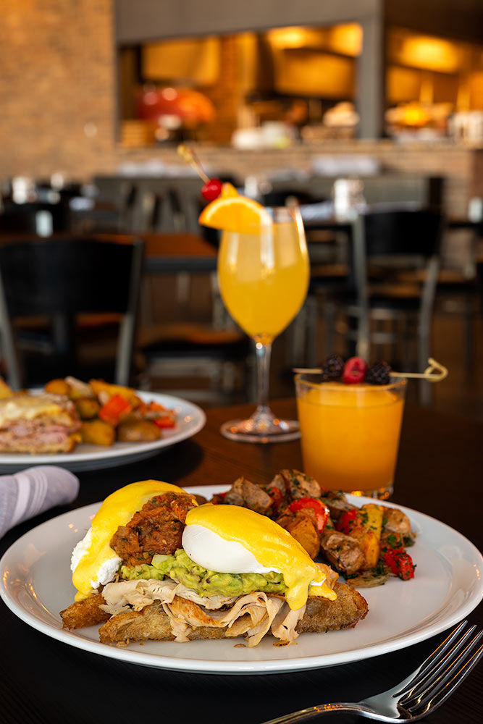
[request] Give the true size of the toasted bread slice at column 308, row 624 along its longest axis.
[1] 8.7 cm
[2] 13.7 cm
[3] 5.6 cm
[reply] 2
[request] From this photo, how wide is the mimosa glass?
[1] 26.9 cm
[2] 6.9 cm
[3] 3.5 cm
[4] 13.6 cm
[reply] 2
[request] Tell which of the mimosa glass and the berry skewer at column 371, row 373 is physically bigger.
[1] the berry skewer
[2] the mimosa glass
[reply] 2
[request] Along whichever side is longest, how long is the poached egg at column 252, row 549?
[1] 13.3 cm
[2] 8.5 cm
[reply] 2
[request] Which is further into the scene, the berry skewer at column 371, row 373 or the poached egg at column 252, row 549?
[1] the poached egg
[2] the berry skewer
[reply] 2
